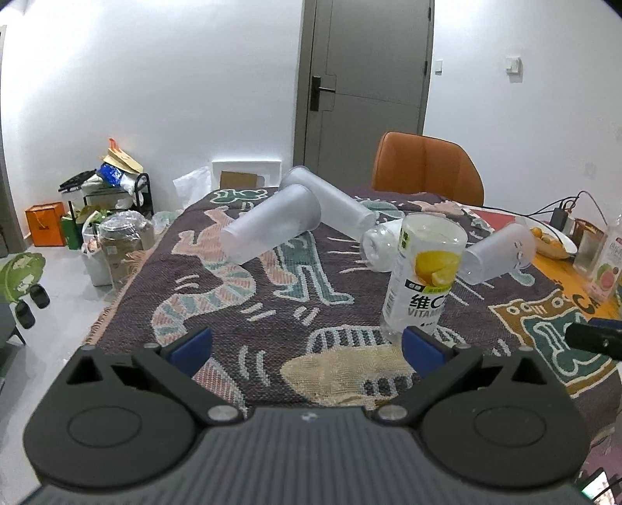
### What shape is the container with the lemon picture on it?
Roughly cylindrical

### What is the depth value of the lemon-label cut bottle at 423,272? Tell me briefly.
Roughly 222 millimeters.

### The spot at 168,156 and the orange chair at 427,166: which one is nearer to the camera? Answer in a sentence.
The nearer one is the orange chair at 427,166.

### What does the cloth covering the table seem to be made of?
Woven fabric

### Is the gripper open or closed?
The gripper is open, with a gap between its two blue-tipped fingers.

